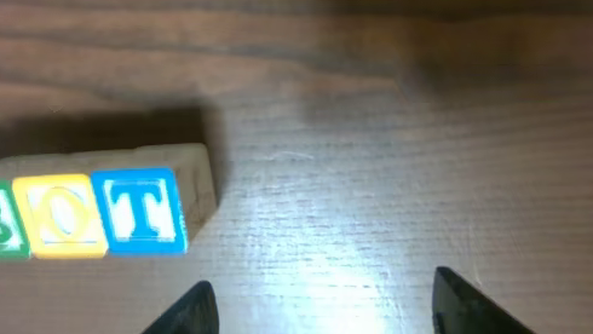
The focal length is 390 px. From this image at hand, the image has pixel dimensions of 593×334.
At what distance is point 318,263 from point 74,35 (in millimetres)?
129

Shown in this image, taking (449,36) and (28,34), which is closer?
(449,36)

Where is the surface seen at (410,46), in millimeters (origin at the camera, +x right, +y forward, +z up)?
(39, 132, 41)

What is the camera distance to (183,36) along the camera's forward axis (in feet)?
0.470

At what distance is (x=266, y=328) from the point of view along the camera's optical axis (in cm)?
17.7

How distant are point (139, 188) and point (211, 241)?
0.155 feet

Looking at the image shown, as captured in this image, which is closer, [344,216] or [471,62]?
[471,62]

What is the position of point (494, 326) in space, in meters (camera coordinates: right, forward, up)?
(0.033, 0.064, -0.027)

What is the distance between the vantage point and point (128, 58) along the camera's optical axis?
0.489 ft

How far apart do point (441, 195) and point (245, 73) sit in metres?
0.086

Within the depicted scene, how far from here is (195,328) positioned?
0.264 ft

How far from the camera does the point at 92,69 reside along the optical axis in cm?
15.3

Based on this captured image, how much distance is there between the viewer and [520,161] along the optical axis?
0.451 ft

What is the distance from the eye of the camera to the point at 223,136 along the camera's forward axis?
15.2 centimetres

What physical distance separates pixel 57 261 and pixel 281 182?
0.115m

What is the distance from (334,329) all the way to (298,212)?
0.189 feet

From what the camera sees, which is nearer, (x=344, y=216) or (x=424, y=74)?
(x=424, y=74)

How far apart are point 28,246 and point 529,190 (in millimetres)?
184

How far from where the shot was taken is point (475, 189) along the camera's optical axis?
143mm

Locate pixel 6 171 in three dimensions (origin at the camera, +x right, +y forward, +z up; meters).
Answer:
(-0.108, 0.150, -0.002)

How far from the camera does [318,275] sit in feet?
0.540
